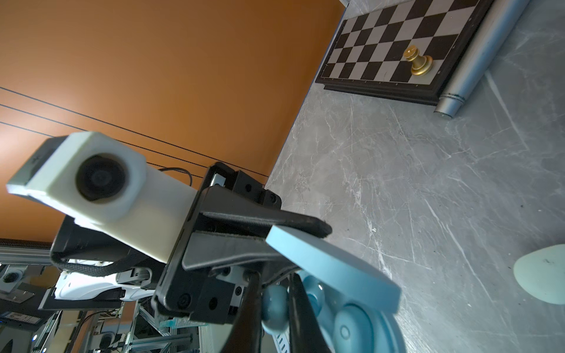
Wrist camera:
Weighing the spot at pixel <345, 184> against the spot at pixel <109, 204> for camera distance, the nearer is the spot at pixel <109, 204>.
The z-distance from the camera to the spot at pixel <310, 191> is 19.9 in.
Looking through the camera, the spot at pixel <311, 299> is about 3.7 in away.
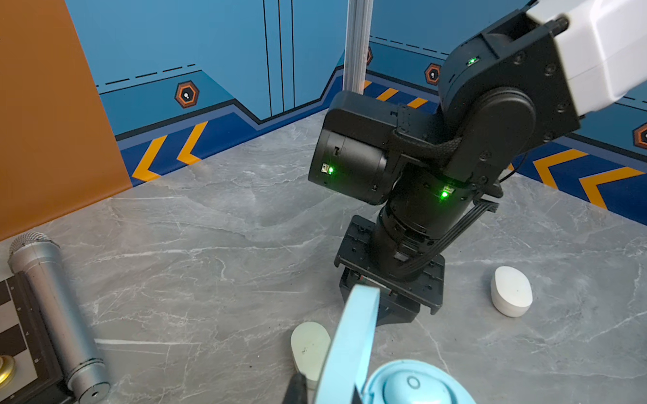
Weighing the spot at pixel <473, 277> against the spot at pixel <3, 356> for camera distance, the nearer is the spot at pixel <3, 356>.
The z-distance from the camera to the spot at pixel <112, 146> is 21.0 in.
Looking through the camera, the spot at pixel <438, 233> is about 10.0 in away.
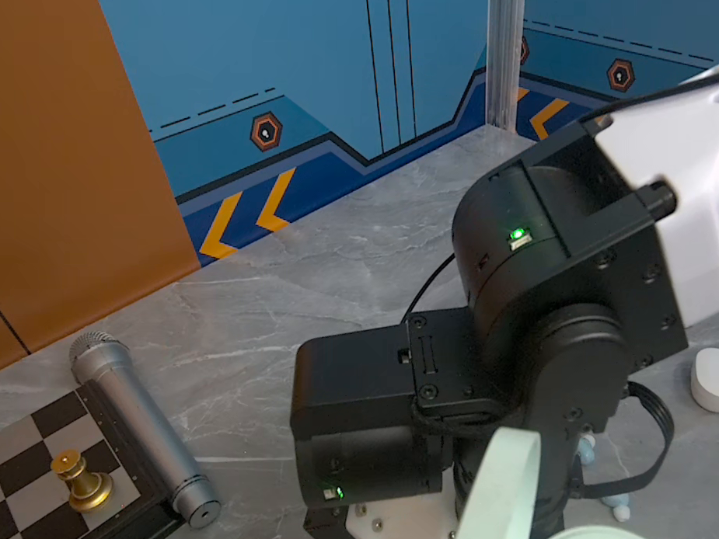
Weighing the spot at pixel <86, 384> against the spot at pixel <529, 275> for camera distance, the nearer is the spot at pixel <529, 275>.
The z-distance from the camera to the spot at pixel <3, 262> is 23.3 in.
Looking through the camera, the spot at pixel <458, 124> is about 37.2 in away.
